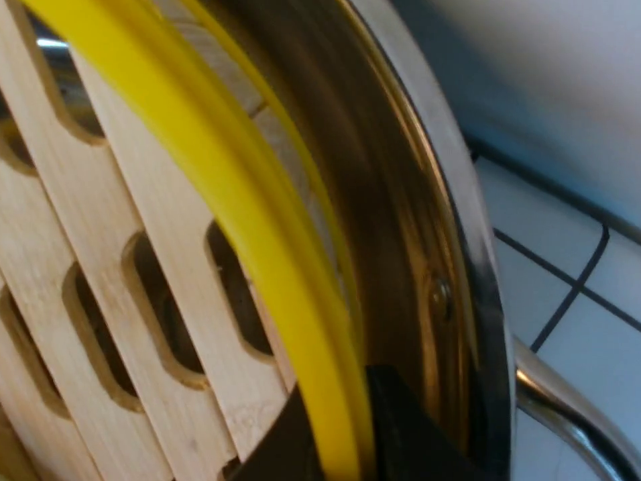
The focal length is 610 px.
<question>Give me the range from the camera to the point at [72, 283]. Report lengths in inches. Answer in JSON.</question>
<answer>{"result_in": 4.4}</answer>
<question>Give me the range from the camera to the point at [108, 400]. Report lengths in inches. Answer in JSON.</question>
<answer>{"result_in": 4.7}</answer>
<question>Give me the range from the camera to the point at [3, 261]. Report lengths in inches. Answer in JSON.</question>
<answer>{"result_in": 4.3}</answer>
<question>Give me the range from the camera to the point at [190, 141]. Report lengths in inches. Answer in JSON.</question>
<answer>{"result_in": 2.5}</answer>
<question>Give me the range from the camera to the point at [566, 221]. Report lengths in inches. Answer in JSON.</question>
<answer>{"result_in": 7.2}</answer>
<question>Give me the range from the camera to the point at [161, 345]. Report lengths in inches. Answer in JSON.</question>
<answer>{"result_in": 4.6}</answer>
